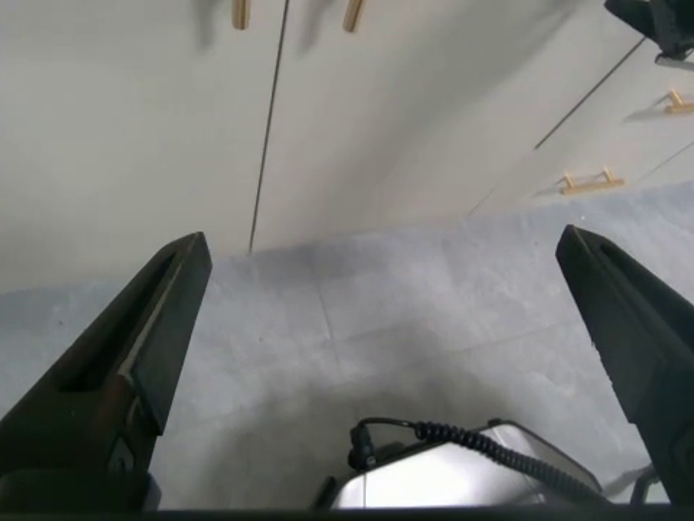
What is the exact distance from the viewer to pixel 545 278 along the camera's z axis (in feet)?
3.130

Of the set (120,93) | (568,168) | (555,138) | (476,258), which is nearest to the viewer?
(120,93)

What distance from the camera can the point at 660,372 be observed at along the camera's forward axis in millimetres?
82

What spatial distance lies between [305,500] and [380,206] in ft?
1.475

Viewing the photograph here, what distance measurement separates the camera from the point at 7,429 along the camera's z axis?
0.070m

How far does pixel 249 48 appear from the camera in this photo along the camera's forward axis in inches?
13.52

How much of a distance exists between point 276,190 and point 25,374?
17.63 inches

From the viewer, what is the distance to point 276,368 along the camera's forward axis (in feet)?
2.455

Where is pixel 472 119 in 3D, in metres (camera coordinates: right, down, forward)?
(0.146, -0.165, 0.550)

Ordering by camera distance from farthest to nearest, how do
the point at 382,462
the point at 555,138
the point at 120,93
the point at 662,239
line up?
the point at 662,239 → the point at 555,138 → the point at 382,462 → the point at 120,93

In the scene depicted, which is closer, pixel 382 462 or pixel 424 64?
pixel 424 64

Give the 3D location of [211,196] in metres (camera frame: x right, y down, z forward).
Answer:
(-0.146, -0.070, 0.511)

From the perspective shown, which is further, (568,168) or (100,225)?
(568,168)

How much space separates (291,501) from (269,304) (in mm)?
301

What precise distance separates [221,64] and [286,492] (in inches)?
23.29

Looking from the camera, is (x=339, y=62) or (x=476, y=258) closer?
(x=339, y=62)

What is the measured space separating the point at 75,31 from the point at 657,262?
46.59 inches

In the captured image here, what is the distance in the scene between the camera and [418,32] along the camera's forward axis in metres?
0.387

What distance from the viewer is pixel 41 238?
1.546ft

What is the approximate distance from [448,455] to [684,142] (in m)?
0.730

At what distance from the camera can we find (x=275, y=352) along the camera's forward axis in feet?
2.479

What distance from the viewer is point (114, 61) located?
314 mm

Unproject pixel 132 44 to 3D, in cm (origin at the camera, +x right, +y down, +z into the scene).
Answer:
(-14.0, -14.1, 30.7)
